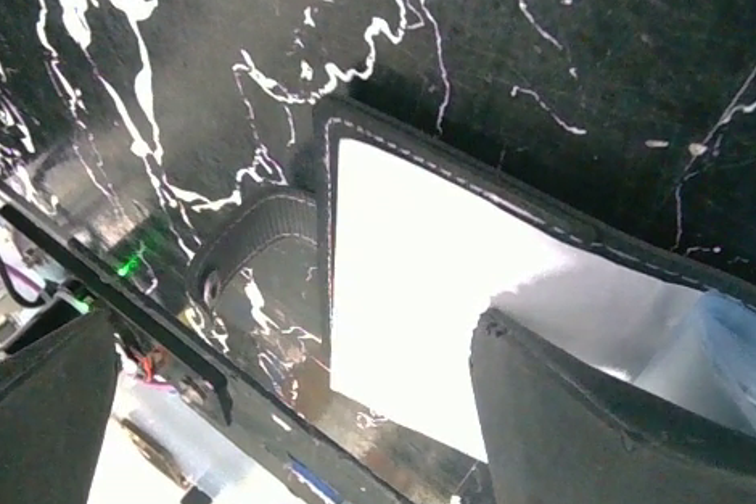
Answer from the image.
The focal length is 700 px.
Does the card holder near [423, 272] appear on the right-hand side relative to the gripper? yes
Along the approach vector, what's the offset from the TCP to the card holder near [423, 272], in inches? About 0.2 in.
